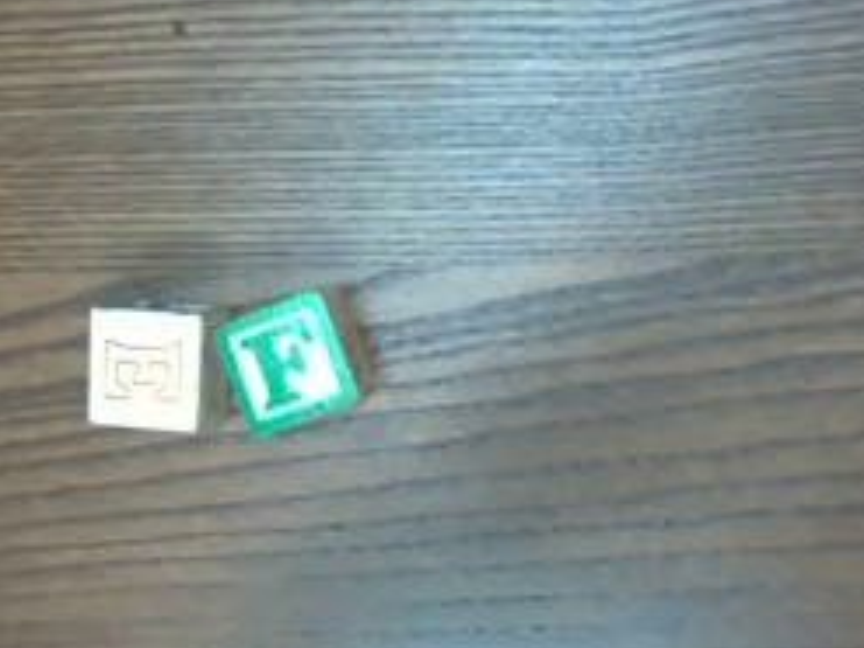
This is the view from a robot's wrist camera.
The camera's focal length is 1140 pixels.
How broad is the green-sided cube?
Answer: 3.0 centimetres, roughly.
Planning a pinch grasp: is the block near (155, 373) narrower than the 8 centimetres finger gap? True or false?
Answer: true
